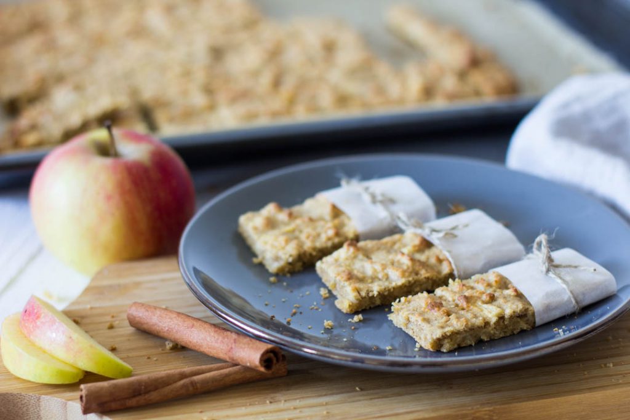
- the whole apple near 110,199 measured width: 7.8 cm
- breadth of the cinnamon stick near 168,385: 1.0 cm
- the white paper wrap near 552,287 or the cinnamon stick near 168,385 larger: the cinnamon stick
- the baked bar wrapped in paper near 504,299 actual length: 8.8 cm
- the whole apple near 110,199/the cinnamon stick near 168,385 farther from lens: the whole apple
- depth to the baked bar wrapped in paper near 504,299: 47.1 cm
